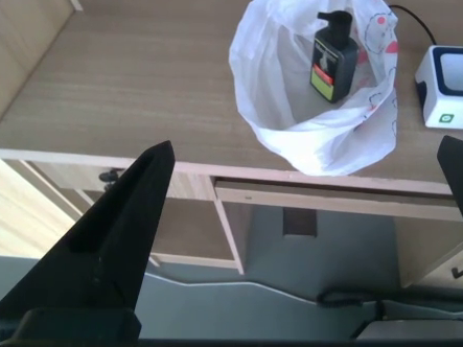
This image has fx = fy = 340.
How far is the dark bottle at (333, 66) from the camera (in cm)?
49.3
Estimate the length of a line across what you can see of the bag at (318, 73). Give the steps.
True span ≈ 22.2 cm
Edge pixels: (233, 73), (394, 73)
Span in the image = 394 - 233 = 161 px
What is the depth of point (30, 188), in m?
0.614
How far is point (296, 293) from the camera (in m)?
1.067
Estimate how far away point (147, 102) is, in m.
0.527
